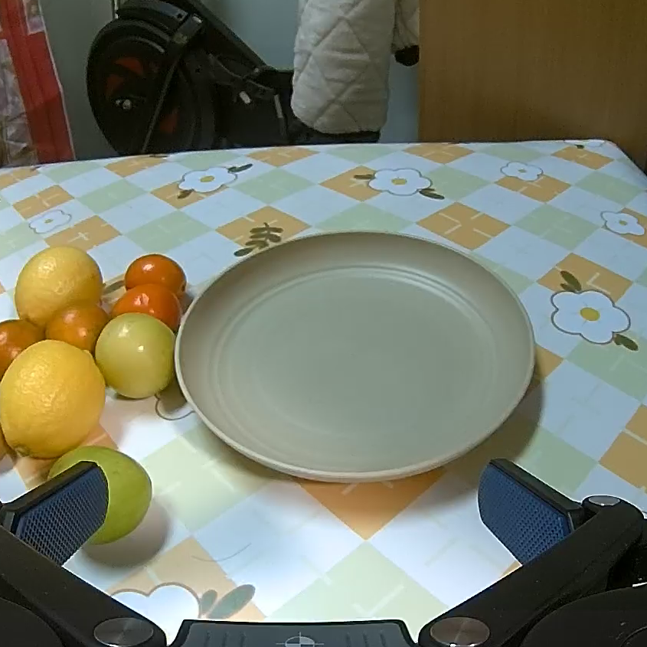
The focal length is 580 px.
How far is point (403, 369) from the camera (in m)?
0.317
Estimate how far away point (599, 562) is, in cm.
6.9
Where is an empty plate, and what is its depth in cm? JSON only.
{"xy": [358, 256], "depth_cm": 38.5}
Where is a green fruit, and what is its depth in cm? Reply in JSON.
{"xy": [129, 489], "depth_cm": 23.9}
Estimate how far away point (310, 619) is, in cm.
21.6
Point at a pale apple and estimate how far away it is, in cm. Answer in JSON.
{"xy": [134, 355], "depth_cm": 29.9}
